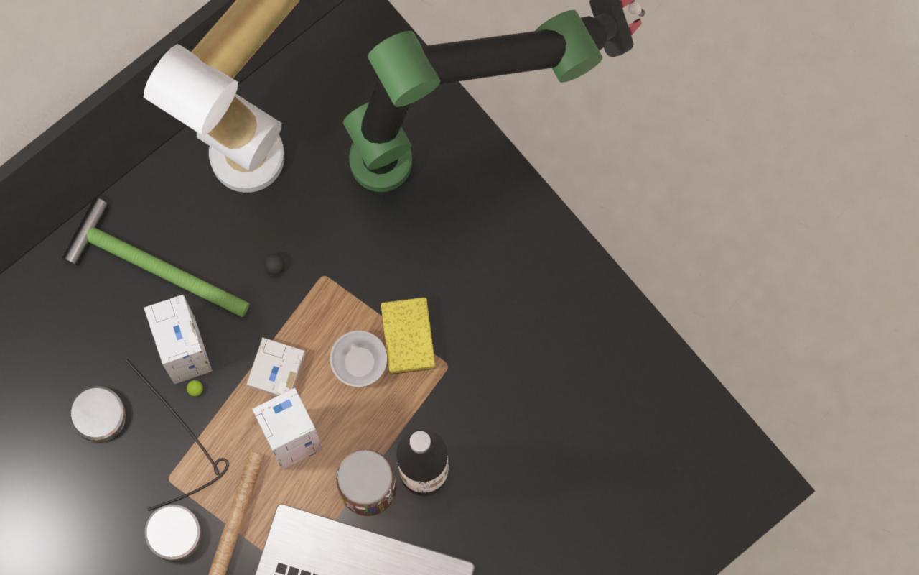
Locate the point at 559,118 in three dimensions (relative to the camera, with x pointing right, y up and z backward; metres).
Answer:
(0.191, 0.321, -5.328)

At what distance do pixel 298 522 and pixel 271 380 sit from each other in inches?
8.91

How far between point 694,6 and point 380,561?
1.54 m

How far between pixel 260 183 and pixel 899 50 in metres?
1.51

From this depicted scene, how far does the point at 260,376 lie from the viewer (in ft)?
14.32

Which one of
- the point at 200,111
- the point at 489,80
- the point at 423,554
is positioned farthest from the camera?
the point at 489,80

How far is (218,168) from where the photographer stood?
4.43 m

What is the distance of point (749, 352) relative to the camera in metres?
5.23

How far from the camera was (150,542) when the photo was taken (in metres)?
4.30

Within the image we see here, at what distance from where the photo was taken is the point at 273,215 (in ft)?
14.59

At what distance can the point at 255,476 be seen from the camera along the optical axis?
4.34m

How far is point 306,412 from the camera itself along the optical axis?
417.7 centimetres

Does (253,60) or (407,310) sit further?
(253,60)

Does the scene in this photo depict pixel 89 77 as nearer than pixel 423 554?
No

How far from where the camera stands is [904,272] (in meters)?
5.26

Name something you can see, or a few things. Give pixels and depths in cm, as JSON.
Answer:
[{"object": "bottle", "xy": [423, 461], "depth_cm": 413.0}, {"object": "bulb", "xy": [635, 9], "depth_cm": 438.5}]

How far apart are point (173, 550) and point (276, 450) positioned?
260mm

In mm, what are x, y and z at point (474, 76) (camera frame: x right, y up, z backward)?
(23, 310, -4107)
